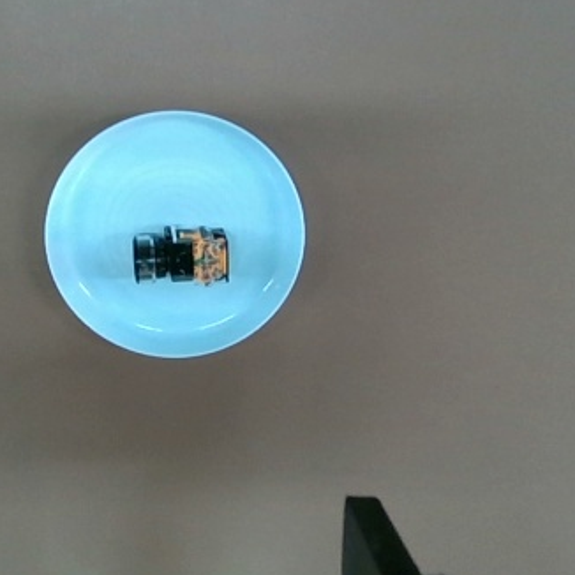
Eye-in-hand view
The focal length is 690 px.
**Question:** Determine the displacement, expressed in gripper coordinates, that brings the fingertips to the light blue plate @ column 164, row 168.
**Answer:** 7 millimetres left / 90 millimetres up / 336 millimetres forward

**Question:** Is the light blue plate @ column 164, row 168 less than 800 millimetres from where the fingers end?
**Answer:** yes

